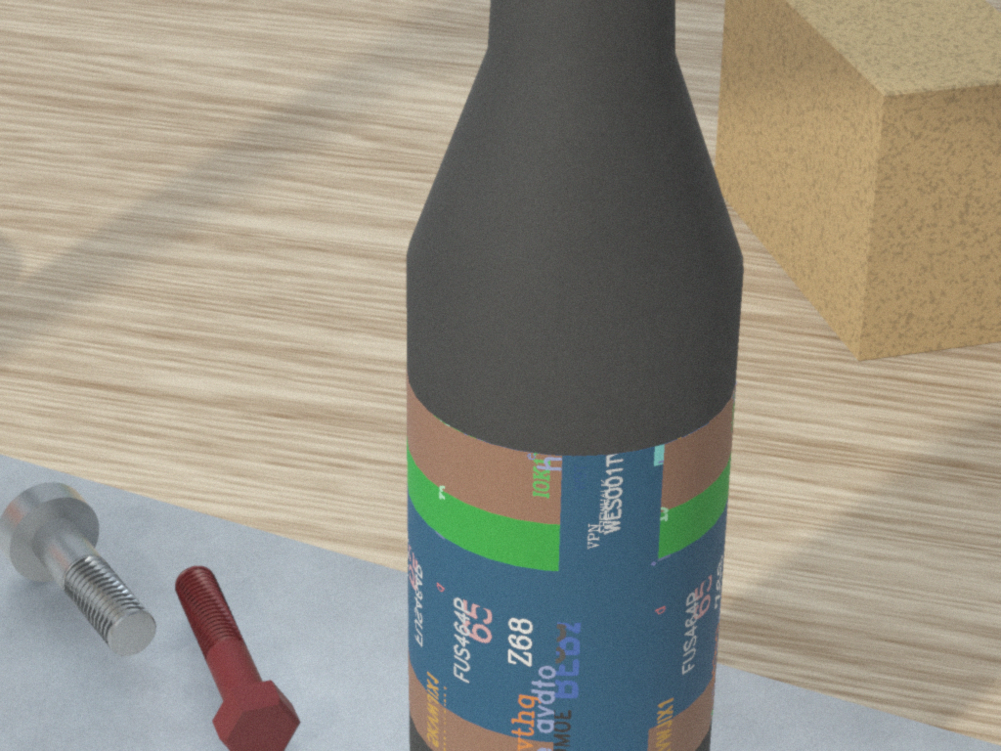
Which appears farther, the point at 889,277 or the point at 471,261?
the point at 889,277

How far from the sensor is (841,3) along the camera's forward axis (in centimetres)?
72.0

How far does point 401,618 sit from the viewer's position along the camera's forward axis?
0.579 meters

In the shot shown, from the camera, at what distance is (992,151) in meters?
0.682

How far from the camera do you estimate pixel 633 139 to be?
1.343 feet

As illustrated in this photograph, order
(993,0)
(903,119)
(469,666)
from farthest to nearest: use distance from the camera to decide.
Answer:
1. (993,0)
2. (903,119)
3. (469,666)

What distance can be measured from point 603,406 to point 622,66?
0.058 metres

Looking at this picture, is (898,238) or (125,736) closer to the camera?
(125,736)

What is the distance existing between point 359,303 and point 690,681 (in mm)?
291

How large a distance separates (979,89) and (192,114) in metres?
0.295

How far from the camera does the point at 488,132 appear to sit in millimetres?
415

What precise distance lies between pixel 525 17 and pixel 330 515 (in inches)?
9.96

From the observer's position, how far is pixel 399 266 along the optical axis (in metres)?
0.753

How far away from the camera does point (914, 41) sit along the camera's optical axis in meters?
0.695

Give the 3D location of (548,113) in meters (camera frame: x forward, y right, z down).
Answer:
(0.408, 0.008, -0.043)

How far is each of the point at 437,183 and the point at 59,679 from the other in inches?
7.31

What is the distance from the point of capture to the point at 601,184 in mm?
409

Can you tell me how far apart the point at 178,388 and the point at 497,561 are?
0.871 ft

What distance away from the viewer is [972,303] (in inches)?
27.81

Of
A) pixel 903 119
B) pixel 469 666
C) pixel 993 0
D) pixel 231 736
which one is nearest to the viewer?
pixel 469 666

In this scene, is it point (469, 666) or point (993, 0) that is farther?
point (993, 0)

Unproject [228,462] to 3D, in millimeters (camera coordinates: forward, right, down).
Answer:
(655, -72, 23)

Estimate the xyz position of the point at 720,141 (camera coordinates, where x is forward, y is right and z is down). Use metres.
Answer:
(0.792, 0.071, -0.075)
